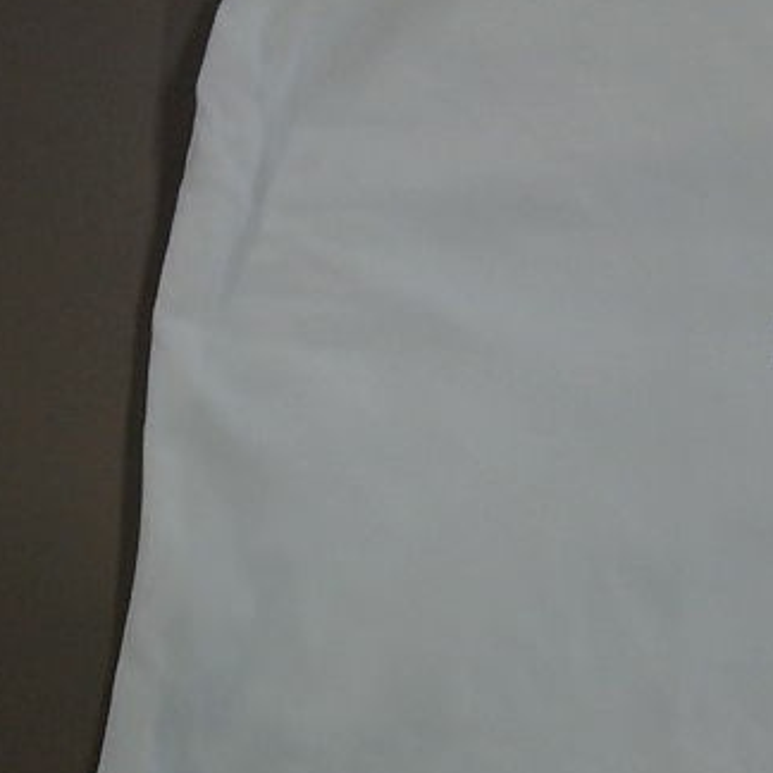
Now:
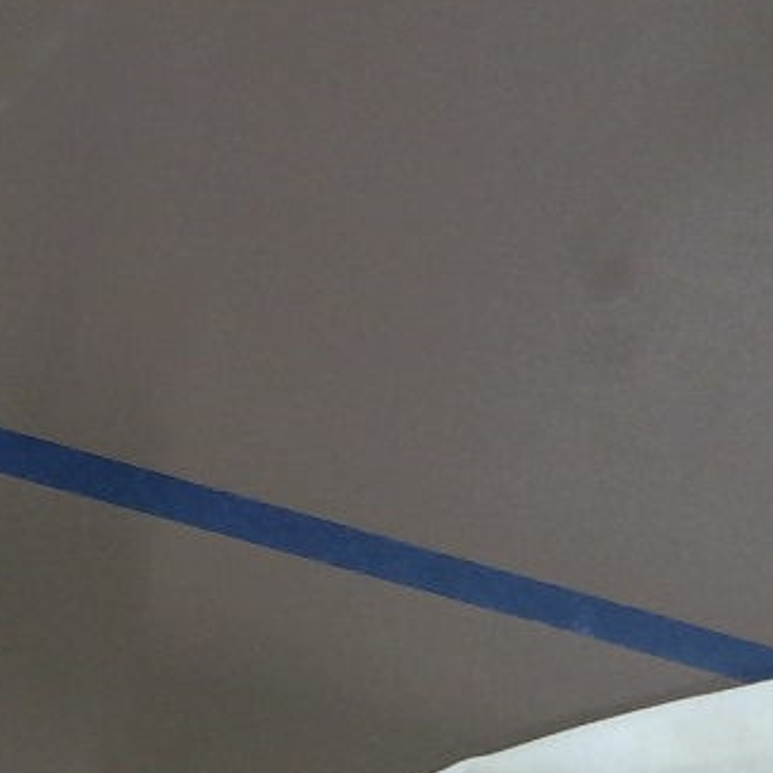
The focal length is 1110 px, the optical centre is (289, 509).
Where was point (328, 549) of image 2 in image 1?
out of view
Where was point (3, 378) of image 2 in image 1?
out of view
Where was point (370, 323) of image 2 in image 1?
out of view
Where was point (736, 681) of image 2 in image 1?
out of view
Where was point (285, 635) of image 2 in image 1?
out of view
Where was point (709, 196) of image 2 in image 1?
out of view
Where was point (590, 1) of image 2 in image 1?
out of view
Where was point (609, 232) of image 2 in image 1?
out of view
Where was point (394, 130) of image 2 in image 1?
out of view
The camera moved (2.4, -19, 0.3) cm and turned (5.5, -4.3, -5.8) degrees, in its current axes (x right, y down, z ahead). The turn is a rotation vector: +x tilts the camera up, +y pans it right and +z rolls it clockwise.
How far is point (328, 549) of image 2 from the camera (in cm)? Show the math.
In image 1: out of view, so can't triangulate
Depth by eye ~ 25.9 cm
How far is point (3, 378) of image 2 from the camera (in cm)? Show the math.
In image 1: out of view, so can't triangulate
Depth by eye ~ 25.3 cm
